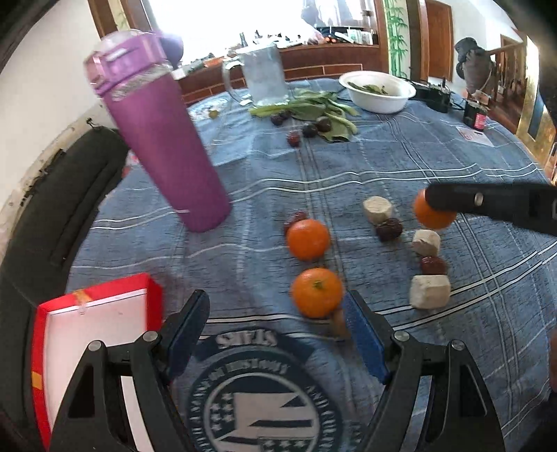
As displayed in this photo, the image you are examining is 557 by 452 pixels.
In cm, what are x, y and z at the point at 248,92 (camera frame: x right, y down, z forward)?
(-7.8, -39.4, 49.2)

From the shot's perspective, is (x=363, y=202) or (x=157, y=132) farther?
(x=363, y=202)

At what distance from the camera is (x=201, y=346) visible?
15.1 cm

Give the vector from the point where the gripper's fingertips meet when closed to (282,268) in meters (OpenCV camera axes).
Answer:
(0.005, -0.007, 0.050)

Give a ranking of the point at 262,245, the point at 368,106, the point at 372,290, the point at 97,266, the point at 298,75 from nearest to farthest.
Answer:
the point at 372,290, the point at 262,245, the point at 97,266, the point at 368,106, the point at 298,75

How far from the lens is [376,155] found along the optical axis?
0.24 metres

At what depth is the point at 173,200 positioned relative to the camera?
190 millimetres

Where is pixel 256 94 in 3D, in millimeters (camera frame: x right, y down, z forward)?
(-39, -285, 364)

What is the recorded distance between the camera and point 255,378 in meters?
0.13

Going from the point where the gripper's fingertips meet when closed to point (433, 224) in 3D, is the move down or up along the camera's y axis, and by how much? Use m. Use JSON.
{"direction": "up", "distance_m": 0.042}

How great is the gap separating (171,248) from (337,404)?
0.22 m

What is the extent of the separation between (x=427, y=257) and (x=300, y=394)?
142 mm

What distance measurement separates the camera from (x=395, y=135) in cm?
26.4

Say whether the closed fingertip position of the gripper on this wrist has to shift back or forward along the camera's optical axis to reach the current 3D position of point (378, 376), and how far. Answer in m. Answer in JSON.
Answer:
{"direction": "back", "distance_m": 0.069}

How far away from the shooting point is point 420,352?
0.189 ft

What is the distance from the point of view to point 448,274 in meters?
0.14

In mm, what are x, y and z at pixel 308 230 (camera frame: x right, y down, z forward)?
(24, -4, 164)

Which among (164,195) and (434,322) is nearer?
(434,322)

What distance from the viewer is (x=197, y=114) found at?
464 mm

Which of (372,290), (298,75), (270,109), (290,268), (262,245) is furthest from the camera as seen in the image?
(298,75)

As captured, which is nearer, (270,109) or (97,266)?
(97,266)

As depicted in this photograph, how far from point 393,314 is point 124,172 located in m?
1.12

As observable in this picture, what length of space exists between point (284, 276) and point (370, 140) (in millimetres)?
226

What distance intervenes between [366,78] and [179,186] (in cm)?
42.1

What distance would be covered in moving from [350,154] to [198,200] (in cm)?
19.1

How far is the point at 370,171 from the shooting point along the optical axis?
0.745ft

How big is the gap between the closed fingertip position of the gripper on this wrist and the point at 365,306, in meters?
0.06
